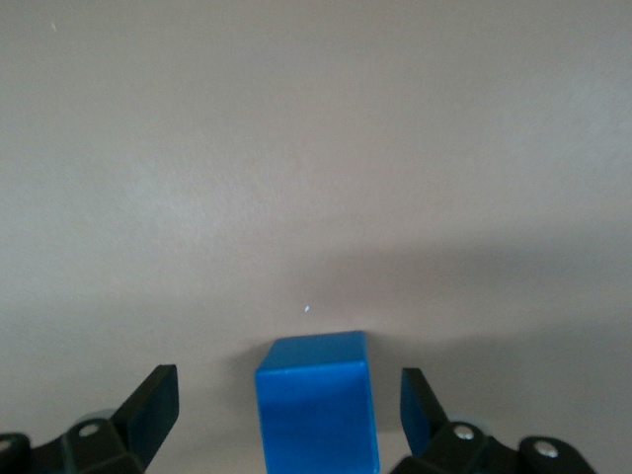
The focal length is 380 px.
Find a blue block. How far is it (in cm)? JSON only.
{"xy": [312, 380], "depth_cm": 16.4}
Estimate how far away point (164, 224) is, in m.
0.22
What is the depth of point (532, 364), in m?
0.20
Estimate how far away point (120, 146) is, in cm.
21.7
